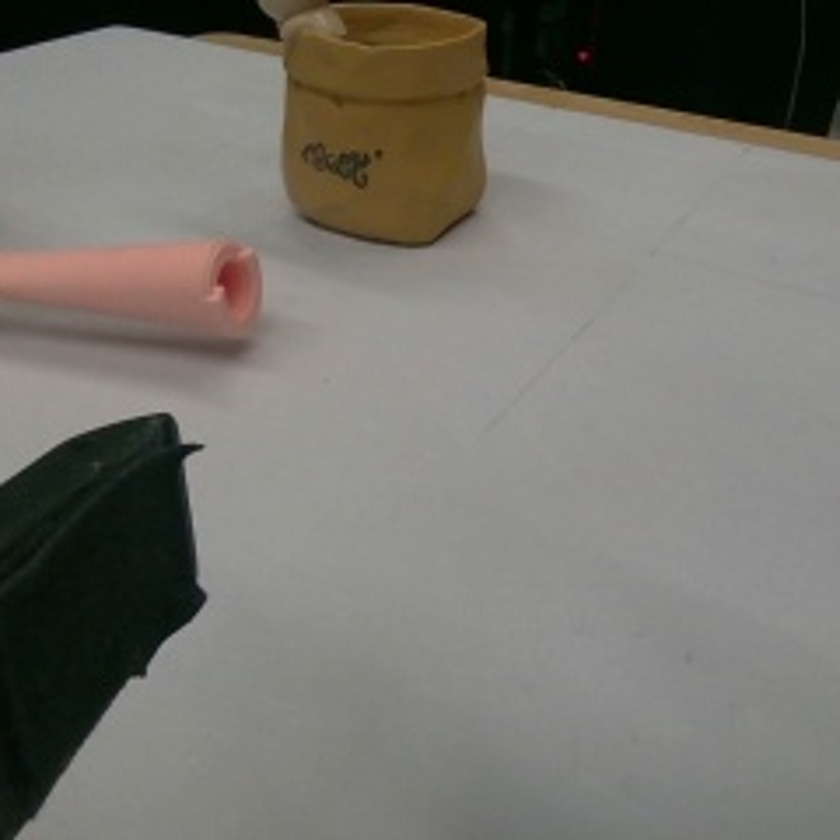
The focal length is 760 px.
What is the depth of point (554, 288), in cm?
28.4
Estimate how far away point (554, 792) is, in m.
0.140
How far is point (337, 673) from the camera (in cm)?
15.8
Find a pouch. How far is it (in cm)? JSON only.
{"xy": [383, 120], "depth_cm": 27.7}
